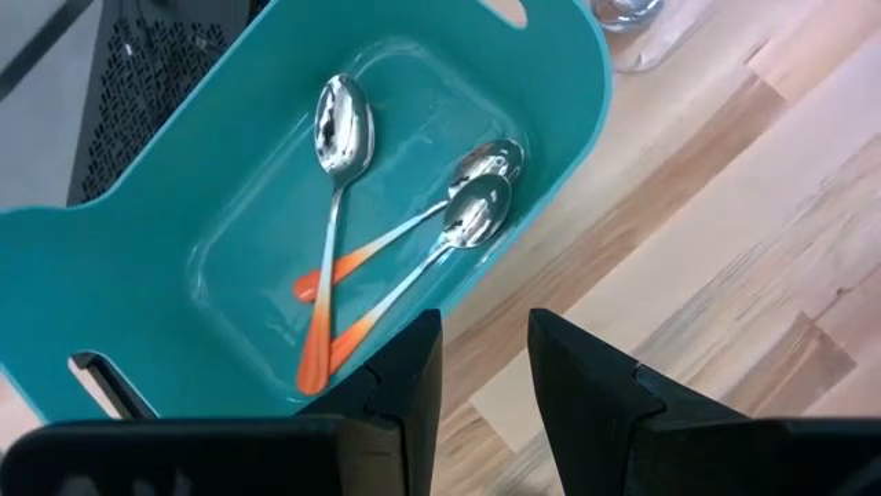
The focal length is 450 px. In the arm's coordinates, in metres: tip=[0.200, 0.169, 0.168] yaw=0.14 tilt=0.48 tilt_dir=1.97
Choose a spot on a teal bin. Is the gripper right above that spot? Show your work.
Teal bin: pixel (578, 97)
Going straight down, the gripper lands at: (499, 314)
Offset right in the image ≈ 0.038 m
Offset up in the image ≈ 0.096 m
Image right, in the arm's axes = (cos(yaw), sin(yaw)) = (cos(0.14), sin(0.14)) = (0.990, 0.140)
Image up, in the arm's axes = (-sin(yaw), cos(yaw)) = (-0.140, 0.990)
Move = offset right × image right + offset up × image up = 0.038 × (0.990, 0.140) + 0.096 × (-0.140, 0.990) = (0.024, 0.100) m
Target = tip + move = (0.200, 0.169) + (0.024, 0.100) = (0.224, 0.269) m
Length of the move = √(0.024² + 0.100²) = 0.103 m
Lined up (within 0.02 m)? 0.103 ≥ 0.02, so no
